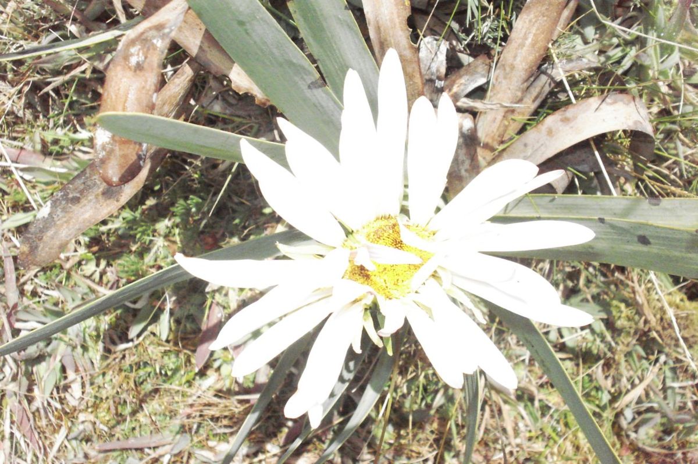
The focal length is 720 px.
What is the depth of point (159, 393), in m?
0.208
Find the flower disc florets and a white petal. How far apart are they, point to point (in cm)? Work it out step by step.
Flower disc florets: pixel (383, 272), depth ≈ 13.6 cm
White petal: pixel (391, 133), depth ≈ 12.7 cm
Gap across the image ≈ 2.5 cm
Depth gap = 13.6 - 12.7 = 0.9 cm
Total distance = √(gap across the image² + depth gap²) = √(2.5² + 0.9²) = 2.7 cm
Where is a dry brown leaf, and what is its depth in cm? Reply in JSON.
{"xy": [94, 191], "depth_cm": 15.7}
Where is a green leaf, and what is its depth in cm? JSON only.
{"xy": [185, 136], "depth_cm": 12.4}
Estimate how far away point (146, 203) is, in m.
0.199
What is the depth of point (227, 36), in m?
0.131
